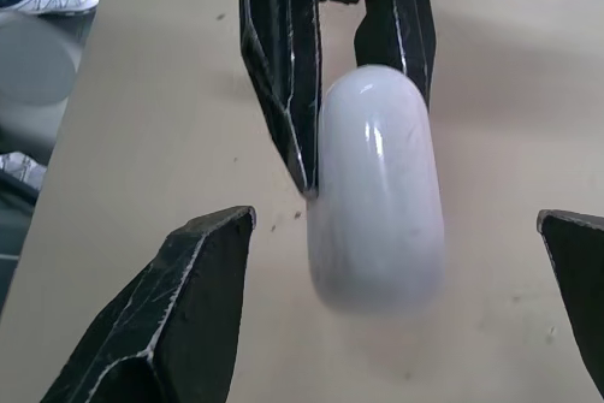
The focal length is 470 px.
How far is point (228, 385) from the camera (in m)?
0.080
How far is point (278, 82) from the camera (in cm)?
10.2
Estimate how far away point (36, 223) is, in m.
0.154
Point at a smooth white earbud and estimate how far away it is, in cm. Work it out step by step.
Location: (374, 217)
Opposite edges: (375, 66), (375, 312)
Apparent span = 312 - 66 = 246 px
Physical span ≈ 4.9 cm
Distance = focal length · physical span / apparent span = 470 · 4.9 / 246 = 9.4 cm
